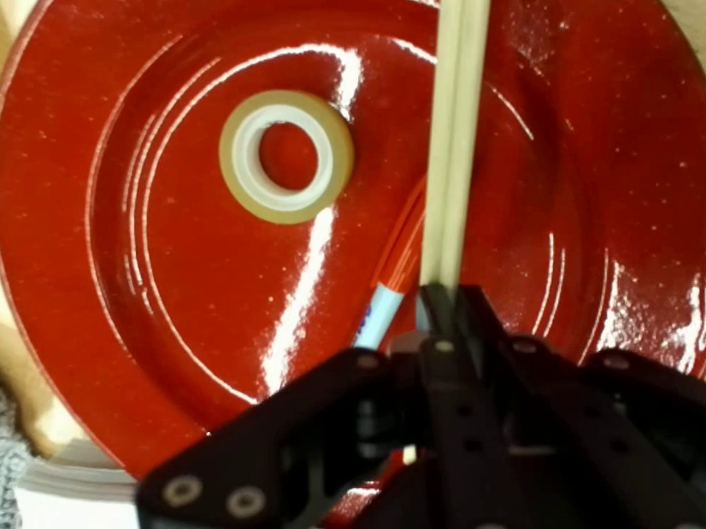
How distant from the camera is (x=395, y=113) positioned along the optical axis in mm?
185

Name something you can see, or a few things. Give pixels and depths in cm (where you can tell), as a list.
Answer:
- slim orange-and-blue marker (400,253): 19.2 cm
- round red plate (231,286): 21.9 cm
- chopsticks (455,148): 14.4 cm
- ring-shaped beige tape roll (335,156)

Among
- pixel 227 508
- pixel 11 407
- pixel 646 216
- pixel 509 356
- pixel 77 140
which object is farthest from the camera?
pixel 11 407

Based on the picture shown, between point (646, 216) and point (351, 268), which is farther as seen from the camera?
point (351, 268)

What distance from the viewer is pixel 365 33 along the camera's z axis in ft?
0.577

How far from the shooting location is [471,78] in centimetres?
13.7

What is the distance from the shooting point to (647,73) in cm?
15.8

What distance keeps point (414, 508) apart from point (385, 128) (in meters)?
0.135

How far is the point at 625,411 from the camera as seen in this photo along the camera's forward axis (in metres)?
0.111

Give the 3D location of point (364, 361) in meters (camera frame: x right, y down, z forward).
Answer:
(0.002, 0.021, 0.117)

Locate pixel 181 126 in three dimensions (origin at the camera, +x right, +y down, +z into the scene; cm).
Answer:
(-6.3, -5.1, 19.9)

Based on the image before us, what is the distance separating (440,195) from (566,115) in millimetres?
55

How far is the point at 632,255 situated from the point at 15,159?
21.9 cm

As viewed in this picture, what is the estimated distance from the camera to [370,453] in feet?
0.397

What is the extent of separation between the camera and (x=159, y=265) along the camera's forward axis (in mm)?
222

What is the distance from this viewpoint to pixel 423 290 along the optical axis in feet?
0.539

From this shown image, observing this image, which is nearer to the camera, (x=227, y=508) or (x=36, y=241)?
(x=227, y=508)
